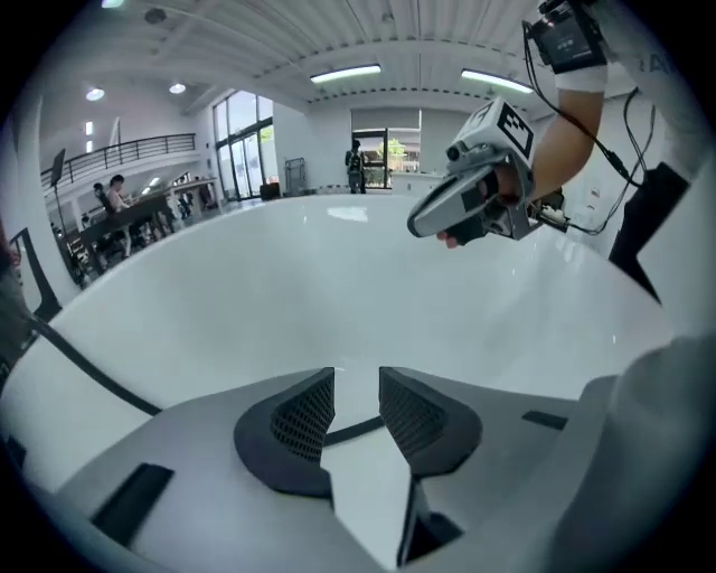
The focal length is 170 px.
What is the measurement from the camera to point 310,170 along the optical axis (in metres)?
4.303

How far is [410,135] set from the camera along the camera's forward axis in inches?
133.63

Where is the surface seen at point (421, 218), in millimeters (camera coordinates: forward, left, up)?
(160, -62, 68)

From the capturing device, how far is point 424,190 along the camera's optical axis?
10.192 ft

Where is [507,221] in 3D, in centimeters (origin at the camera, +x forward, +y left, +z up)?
(15.9, -17.8, 7.8)

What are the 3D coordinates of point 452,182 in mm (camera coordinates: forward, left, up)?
(190, -125, 138)

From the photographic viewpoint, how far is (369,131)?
3.575 metres

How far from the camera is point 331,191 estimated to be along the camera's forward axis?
4319mm

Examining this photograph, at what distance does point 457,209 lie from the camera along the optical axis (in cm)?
14.8

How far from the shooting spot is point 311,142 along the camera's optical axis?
151.49 inches

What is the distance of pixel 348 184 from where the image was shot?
14.273 ft

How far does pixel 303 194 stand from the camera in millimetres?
4670
